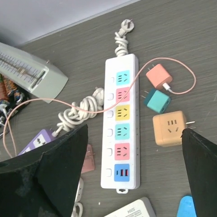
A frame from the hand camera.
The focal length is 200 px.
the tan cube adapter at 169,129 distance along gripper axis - 11.6 cm.
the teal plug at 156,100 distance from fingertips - 26.9 cm.
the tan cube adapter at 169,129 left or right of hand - Right.
